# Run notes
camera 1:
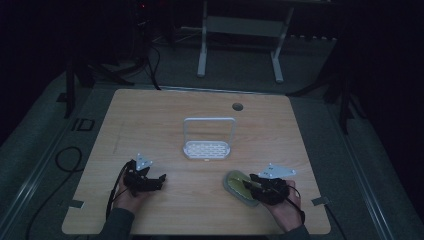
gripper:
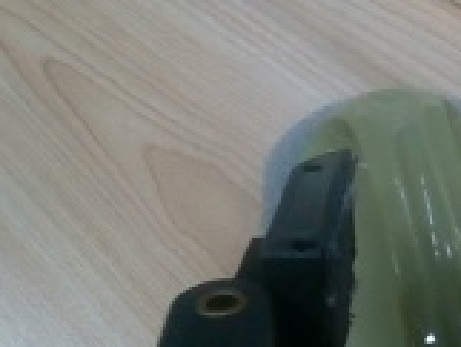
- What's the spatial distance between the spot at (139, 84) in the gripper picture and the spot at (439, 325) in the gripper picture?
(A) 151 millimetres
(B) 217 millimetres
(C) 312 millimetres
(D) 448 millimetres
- A
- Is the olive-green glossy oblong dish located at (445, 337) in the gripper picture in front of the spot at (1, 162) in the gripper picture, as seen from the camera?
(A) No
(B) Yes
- B
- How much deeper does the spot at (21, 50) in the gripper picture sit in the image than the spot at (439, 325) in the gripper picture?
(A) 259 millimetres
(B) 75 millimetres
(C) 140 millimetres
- C
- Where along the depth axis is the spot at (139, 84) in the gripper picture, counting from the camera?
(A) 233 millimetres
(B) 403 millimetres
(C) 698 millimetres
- A
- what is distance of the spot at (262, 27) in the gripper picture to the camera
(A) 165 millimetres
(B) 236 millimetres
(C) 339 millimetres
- B
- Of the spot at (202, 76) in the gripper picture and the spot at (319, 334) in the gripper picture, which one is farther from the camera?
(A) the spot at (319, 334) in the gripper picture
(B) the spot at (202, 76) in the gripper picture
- B
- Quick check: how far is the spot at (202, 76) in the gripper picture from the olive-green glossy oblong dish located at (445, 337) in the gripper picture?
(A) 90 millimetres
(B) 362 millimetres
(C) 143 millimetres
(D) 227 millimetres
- C
